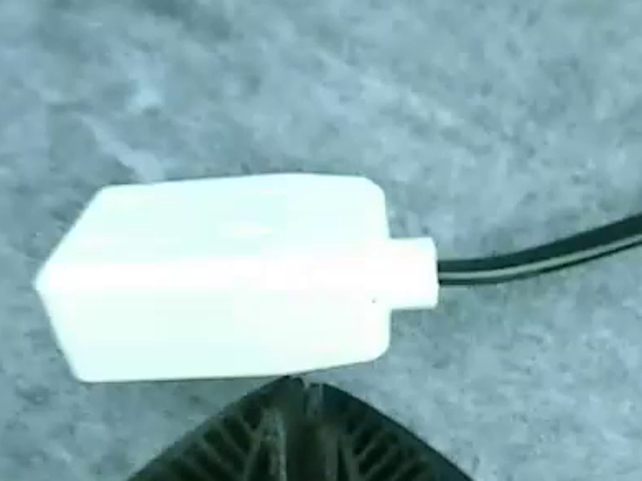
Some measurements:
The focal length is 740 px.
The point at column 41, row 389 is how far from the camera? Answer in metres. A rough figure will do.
0.16 metres

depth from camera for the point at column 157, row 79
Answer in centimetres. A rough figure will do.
13 centimetres

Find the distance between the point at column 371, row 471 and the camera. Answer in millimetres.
105 millimetres

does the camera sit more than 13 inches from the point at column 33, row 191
no

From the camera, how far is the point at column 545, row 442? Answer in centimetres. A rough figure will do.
15 centimetres

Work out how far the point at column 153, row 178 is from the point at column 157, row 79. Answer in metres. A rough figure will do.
0.02 metres

